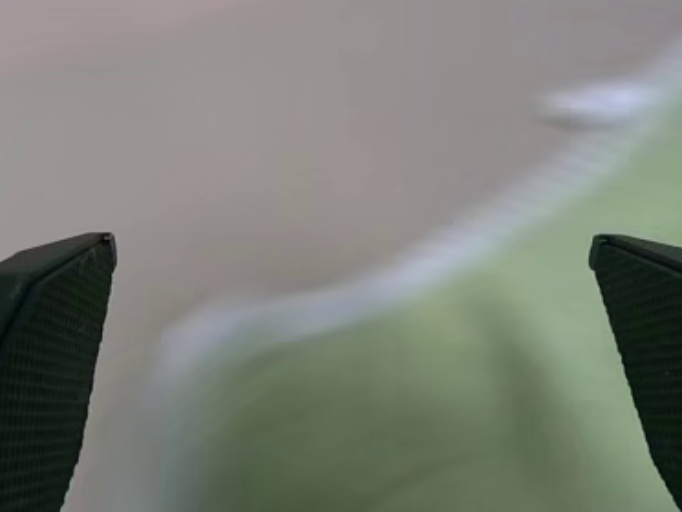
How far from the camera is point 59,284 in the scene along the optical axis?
3.14 inches

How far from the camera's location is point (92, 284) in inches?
3.67

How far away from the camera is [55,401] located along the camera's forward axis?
7.9 centimetres

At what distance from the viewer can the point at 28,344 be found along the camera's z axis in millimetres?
70

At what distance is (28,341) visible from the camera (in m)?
0.070

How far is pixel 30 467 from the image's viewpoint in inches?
2.83
